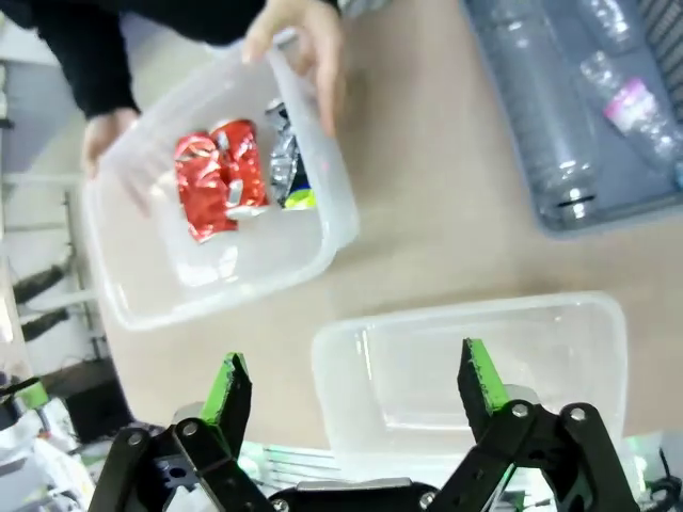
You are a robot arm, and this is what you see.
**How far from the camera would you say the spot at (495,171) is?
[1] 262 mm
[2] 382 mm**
2

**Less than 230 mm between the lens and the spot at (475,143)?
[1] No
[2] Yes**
1

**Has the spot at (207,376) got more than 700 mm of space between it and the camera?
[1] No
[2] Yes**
1

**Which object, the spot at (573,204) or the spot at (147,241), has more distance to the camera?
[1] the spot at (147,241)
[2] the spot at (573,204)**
1

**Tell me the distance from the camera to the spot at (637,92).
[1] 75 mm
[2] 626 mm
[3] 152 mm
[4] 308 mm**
4

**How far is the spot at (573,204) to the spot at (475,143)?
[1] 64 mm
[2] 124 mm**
2

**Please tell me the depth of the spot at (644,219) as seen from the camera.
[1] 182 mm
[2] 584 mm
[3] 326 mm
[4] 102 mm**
3

